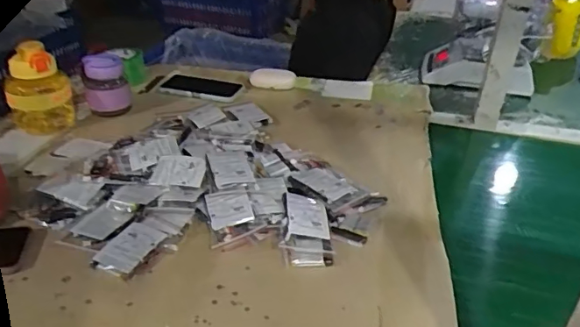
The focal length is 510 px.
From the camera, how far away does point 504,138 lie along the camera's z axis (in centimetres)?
94.4

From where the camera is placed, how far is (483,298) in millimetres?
594

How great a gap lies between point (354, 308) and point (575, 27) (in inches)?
43.92

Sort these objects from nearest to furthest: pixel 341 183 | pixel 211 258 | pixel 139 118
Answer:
pixel 211 258 → pixel 341 183 → pixel 139 118

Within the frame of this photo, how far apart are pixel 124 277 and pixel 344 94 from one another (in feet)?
2.100

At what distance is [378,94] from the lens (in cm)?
105.6

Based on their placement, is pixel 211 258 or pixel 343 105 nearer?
pixel 211 258

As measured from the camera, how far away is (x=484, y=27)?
3.475ft

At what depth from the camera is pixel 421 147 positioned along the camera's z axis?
2.823 feet

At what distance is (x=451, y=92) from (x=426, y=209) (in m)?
0.496

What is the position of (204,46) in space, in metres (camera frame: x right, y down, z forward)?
(-0.462, -0.635, 2.748)

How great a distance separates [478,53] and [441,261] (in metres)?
0.626

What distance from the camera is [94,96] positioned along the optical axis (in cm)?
93.8

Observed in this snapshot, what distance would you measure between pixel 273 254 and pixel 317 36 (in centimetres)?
82.8

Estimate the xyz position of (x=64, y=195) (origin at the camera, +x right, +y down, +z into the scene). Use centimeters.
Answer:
(-31.1, 4.4, 70.2)

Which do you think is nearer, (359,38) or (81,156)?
(81,156)

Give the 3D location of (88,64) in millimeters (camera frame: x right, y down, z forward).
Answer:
(-367, -180, 924)

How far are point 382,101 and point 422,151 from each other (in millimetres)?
211

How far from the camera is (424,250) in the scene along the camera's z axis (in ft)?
2.102

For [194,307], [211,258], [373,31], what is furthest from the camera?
[373,31]

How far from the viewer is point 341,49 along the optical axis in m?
1.351

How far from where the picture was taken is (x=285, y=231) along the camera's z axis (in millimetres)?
623
